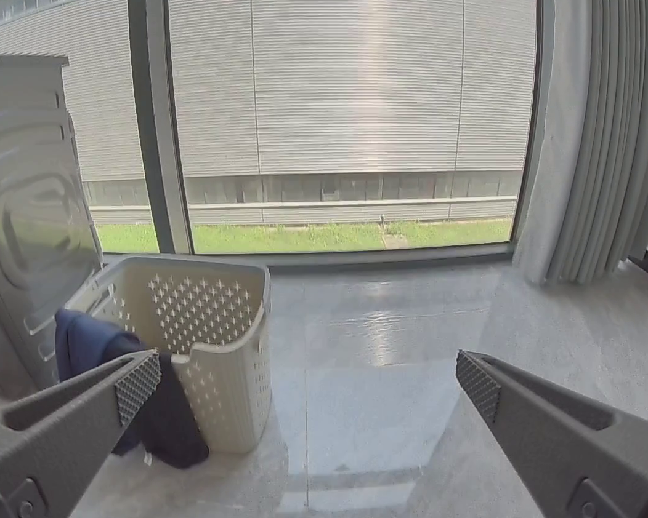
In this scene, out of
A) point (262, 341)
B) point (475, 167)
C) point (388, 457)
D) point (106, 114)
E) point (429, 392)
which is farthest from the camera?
point (475, 167)

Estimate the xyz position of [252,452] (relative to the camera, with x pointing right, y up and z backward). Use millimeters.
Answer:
(-149, -434, -660)

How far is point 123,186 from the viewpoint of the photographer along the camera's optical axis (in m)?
1.10

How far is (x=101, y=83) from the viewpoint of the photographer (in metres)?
0.87

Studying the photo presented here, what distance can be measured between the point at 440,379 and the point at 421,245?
0.68m

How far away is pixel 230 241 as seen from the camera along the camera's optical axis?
128.7 centimetres

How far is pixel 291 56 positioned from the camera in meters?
0.93

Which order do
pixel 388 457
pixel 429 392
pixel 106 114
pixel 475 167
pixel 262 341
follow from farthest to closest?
1. pixel 475 167
2. pixel 106 114
3. pixel 429 392
4. pixel 388 457
5. pixel 262 341

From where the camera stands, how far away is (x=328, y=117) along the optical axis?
3.464ft

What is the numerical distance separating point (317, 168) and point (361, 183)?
18.0 cm

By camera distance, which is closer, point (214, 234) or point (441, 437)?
point (441, 437)

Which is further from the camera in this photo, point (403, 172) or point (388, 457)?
point (403, 172)

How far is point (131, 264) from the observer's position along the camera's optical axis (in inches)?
26.58

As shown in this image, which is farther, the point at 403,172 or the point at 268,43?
the point at 403,172

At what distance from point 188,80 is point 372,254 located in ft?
3.25

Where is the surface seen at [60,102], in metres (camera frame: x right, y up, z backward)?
(-0.657, 0.362, -0.572)

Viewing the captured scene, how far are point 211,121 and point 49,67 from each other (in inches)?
22.91

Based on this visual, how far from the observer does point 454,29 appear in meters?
0.92

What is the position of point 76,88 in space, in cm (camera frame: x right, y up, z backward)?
(-93.3, 60.3, -87.1)

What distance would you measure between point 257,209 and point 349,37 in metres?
0.73

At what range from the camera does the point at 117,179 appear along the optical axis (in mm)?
1080

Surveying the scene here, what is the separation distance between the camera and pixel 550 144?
0.94 m

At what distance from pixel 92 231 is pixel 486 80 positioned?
4.755 ft
